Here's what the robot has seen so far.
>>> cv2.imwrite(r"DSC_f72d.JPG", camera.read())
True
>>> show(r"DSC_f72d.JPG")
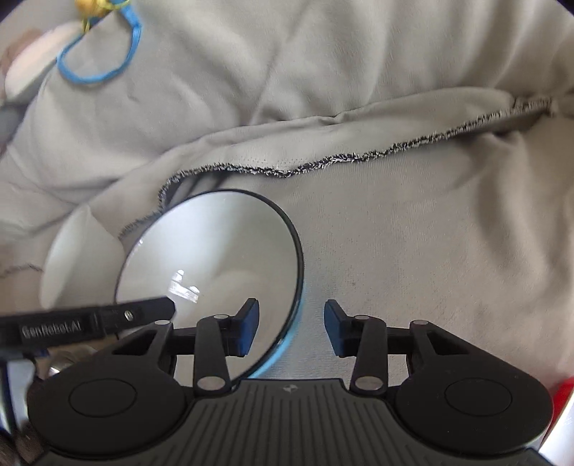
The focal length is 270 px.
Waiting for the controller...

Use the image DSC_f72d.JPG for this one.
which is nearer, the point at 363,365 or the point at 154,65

point at 363,365

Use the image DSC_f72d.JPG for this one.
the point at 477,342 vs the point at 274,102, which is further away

point at 274,102

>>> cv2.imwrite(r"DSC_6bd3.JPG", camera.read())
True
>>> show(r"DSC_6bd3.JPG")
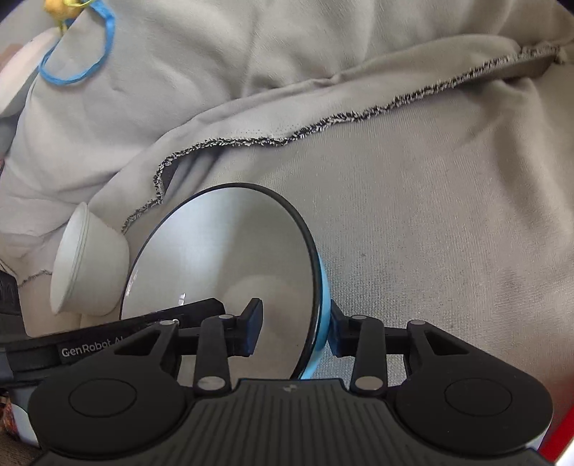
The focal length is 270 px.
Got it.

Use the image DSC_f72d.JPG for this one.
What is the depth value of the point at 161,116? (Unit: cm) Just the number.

30.4

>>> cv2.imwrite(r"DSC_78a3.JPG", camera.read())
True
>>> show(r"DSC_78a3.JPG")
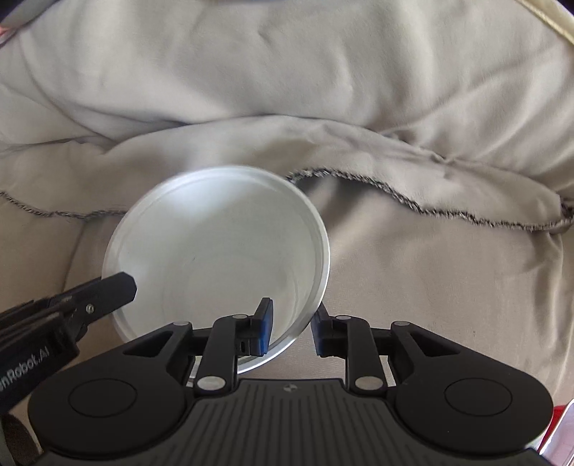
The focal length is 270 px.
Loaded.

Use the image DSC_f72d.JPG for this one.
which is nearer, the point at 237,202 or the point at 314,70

point at 237,202

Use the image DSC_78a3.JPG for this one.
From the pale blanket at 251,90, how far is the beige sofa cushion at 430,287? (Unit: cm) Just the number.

28.0

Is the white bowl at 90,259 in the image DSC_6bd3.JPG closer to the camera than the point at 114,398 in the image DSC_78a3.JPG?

nope

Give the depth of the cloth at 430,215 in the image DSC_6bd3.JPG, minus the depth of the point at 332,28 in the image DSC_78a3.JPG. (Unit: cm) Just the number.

-3.6

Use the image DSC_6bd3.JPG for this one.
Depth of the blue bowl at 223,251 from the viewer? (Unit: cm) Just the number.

16.3

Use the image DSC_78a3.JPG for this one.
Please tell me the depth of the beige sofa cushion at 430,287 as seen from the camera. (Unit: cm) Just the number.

22.9

